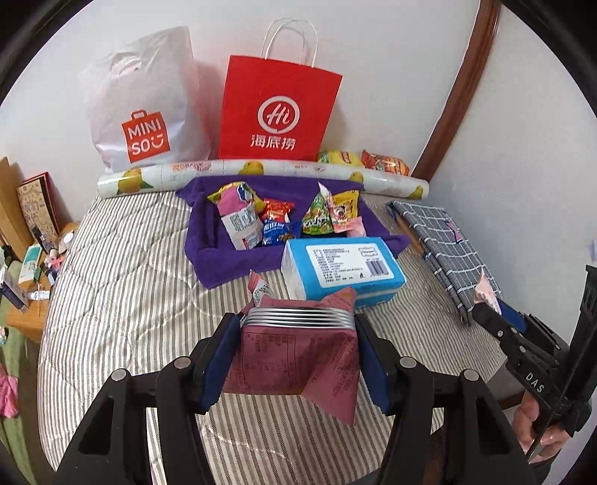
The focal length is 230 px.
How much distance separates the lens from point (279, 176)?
44.8 cm

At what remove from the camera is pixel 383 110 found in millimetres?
539

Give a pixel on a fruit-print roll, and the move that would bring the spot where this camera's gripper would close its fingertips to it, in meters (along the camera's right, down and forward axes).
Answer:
[261,172], offset (-0.064, -0.206, 0.300)

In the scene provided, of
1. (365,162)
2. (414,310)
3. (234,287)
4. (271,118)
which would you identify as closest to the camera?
(234,287)

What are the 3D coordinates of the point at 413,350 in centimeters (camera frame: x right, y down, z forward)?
(17.6, 13.5, 28.6)

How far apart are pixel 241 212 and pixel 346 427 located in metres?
0.304

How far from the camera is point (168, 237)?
1.071 ft

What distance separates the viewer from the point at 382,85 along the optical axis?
0.472 meters

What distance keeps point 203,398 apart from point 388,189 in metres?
0.621

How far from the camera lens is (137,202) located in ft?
1.190

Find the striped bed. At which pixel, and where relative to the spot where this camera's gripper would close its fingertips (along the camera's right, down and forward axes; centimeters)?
[123,284], offset (-23.6, 0.0, 12.2)

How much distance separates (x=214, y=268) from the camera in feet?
0.917

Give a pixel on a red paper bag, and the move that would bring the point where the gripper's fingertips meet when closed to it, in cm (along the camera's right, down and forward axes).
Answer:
[276,108], offset (-3.4, -33.2, 25.4)

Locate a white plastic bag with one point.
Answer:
(146, 105)

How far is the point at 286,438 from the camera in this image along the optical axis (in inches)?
7.21

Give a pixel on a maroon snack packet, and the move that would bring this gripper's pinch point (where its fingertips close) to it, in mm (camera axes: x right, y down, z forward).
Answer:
[295, 362], offset (1, 15, -28)

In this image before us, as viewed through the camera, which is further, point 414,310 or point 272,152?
point 272,152

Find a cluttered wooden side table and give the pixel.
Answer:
[22, 295]

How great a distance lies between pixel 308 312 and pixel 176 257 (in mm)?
268

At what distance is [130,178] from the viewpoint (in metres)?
0.337

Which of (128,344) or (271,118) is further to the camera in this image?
(271,118)

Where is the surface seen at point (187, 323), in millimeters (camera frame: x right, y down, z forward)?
(-127, 77, 245)

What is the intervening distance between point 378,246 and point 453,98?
0.678m
